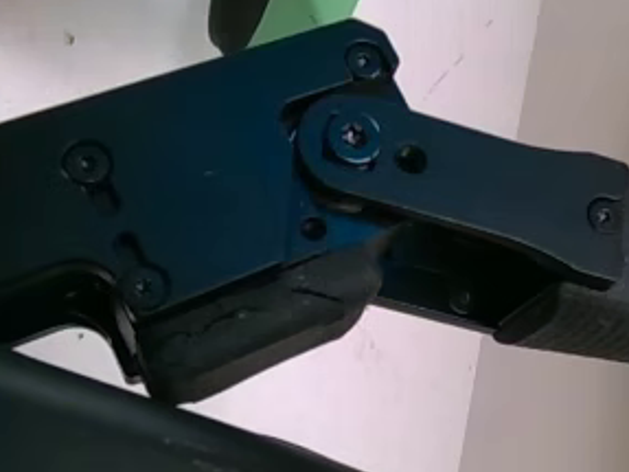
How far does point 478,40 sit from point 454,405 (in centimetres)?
22.7

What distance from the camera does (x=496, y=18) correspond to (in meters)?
0.575

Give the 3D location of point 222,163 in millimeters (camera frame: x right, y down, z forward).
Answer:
(-8, -7, 82)

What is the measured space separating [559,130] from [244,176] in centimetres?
55.8

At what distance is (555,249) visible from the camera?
8.4 cm

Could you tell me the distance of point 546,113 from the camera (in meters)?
0.619

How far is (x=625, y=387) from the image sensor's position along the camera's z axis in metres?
0.495

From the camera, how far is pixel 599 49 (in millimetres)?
628

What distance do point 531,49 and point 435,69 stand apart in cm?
20.5

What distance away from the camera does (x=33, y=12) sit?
0.236m

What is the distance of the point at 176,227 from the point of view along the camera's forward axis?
3.12 inches

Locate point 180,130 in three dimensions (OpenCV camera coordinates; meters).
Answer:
(-0.012, -0.010, 0.083)

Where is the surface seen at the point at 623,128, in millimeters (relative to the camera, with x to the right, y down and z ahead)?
(214, -75, 582)

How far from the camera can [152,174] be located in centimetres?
8.0

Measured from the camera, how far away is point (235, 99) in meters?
0.085

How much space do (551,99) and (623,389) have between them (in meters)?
0.230

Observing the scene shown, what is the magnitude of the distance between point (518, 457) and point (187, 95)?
464 millimetres
